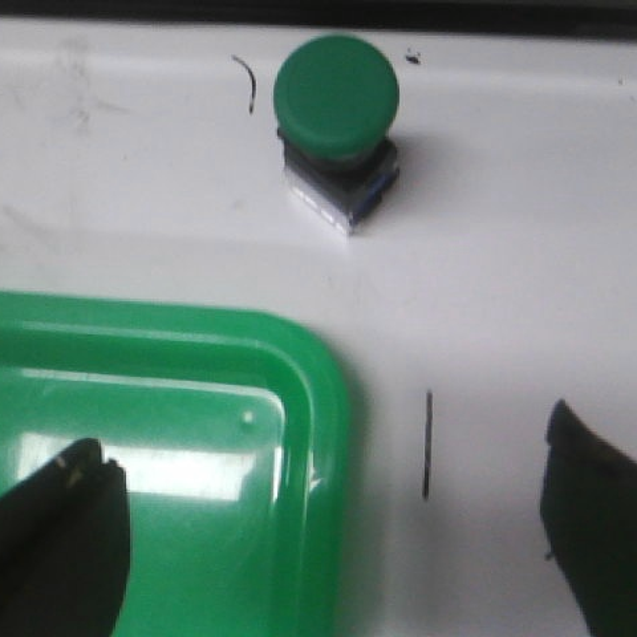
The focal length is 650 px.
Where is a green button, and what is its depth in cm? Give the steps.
Position in the image: (337, 82)
Endpoints: (275, 104), (397, 89)
Size in the image = √((397 - 275)² + (104 - 89)²) = 123 px
True size ≈ 3.8 cm
Depth = focal length × true size / size in the image = 650 × 3.8 / 123 = 20.1 cm
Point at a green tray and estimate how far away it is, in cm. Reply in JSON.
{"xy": [219, 405], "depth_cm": 25.2}
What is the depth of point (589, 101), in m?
0.277
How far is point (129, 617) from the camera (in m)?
0.239
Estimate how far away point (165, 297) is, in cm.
26.1
